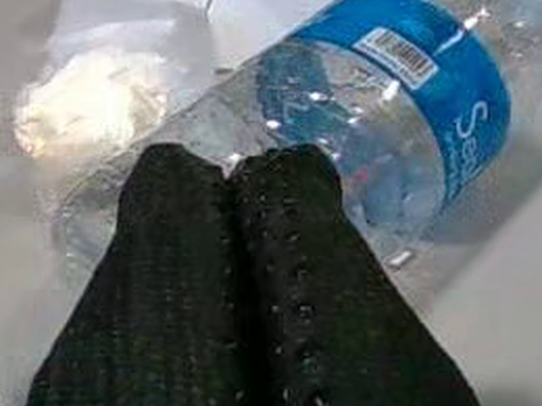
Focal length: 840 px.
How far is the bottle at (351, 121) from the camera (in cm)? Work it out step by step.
Real size ~ 4.8 cm
Opposite edges: (290, 36), (426, 226)
Apparent size = sqrt((426 - 290)**2 + (226 - 36)**2) = 234 px
Distance from the camera = focal length * real size / apparent size = 840 * 4.8 / 234 = 17.2 cm
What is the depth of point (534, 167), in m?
0.196
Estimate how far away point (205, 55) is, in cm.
23.2
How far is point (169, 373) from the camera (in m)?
0.061
